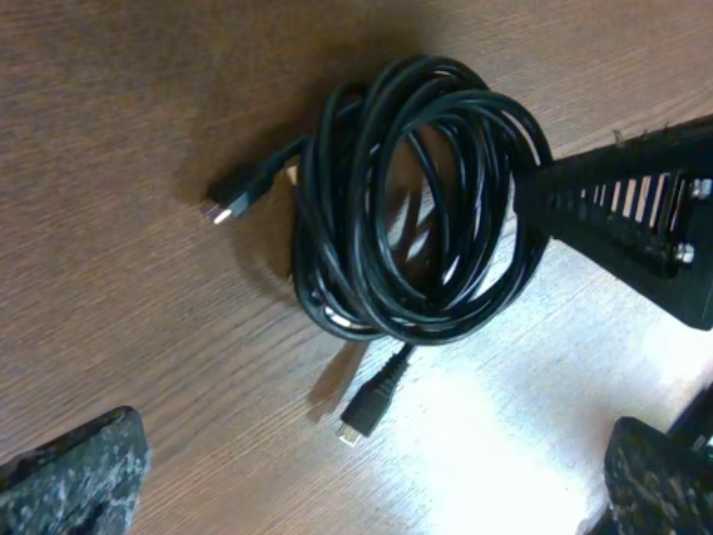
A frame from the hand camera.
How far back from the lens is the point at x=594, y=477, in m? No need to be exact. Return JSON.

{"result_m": 0.40}

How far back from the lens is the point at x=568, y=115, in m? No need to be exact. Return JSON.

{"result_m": 0.28}

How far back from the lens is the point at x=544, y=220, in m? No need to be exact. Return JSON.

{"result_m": 0.19}

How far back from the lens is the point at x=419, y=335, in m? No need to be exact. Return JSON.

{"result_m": 0.21}

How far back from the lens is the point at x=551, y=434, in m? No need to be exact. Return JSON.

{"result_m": 0.34}

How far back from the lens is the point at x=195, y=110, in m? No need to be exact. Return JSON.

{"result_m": 0.17}

